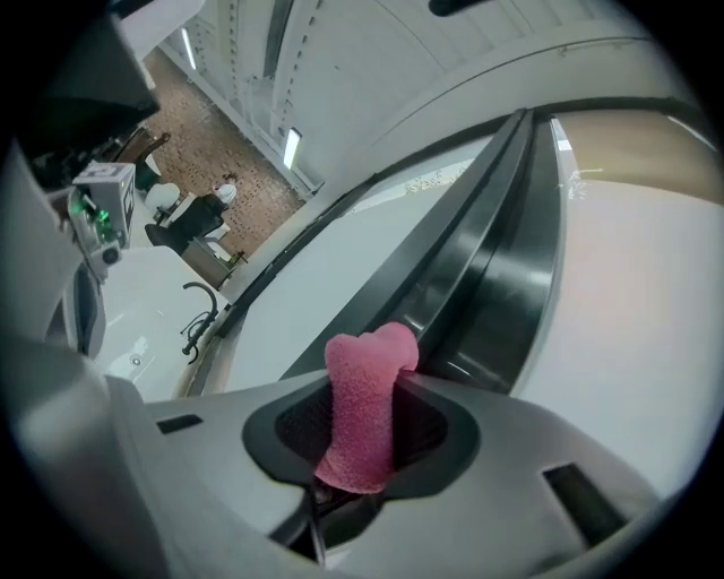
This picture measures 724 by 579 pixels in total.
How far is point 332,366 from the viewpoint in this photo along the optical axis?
3.60 inches

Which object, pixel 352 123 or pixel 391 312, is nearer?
pixel 391 312

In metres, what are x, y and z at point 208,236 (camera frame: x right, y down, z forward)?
(-1.812, -0.549, 1.592)

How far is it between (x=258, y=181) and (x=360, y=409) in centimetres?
453.3

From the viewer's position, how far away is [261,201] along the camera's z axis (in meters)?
3.317

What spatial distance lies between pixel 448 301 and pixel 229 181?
160.01 inches

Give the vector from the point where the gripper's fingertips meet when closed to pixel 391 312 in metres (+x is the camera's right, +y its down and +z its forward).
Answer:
(0.037, -0.023, 0.068)

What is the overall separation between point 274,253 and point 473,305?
2730 millimetres

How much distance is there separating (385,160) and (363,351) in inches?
80.73

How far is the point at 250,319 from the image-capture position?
3.512 ft

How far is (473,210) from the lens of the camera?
0.203m

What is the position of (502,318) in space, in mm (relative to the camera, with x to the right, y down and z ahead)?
(129, 32, 131)

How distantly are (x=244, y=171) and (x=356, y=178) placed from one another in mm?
2848

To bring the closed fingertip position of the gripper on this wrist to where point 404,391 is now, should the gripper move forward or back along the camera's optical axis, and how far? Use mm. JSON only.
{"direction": "back", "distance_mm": 25}

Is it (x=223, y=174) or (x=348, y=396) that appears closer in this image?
(x=348, y=396)

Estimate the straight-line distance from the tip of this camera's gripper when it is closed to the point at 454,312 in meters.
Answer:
0.110

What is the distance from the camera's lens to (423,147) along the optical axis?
1.180 meters

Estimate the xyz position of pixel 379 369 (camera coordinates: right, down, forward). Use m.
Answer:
(0.010, 0.048, 0.090)

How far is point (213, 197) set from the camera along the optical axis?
64.90 inches

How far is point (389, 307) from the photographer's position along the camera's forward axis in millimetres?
174

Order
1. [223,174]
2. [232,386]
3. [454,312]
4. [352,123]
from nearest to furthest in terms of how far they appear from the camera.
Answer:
1. [454,312]
2. [232,386]
3. [352,123]
4. [223,174]

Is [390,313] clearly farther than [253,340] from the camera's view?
No

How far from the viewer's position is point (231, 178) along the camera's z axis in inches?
100.02

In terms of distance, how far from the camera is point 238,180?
2979 millimetres

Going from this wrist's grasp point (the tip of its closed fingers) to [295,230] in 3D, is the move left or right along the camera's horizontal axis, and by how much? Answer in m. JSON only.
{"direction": "left", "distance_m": 1.026}

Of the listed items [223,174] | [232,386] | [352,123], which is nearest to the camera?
[232,386]

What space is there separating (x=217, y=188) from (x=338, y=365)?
12.506ft
